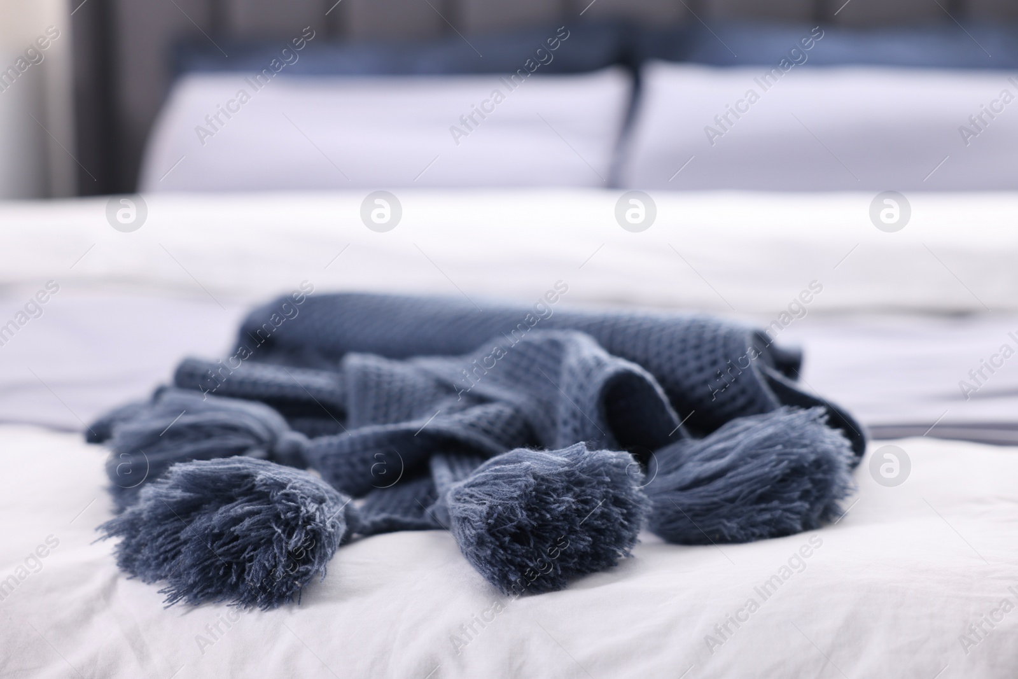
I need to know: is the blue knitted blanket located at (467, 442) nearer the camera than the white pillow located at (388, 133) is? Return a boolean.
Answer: true
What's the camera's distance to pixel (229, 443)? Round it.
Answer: 85 centimetres
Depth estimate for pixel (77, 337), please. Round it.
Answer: 112 centimetres
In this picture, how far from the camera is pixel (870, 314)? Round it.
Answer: 118 centimetres
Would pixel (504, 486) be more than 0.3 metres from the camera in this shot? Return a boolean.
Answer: true
